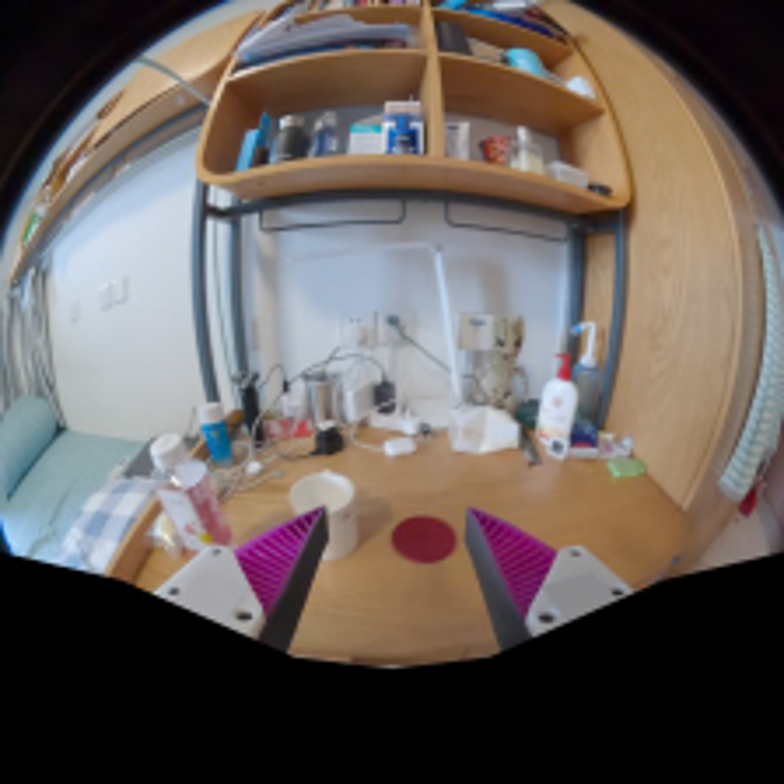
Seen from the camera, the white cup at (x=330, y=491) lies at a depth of 36.9 centimeters.
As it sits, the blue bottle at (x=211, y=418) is 12.3 centimeters tall.
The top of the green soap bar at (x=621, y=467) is 1.7 centimeters above the table.
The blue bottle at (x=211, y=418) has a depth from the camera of 46.2 centimeters.
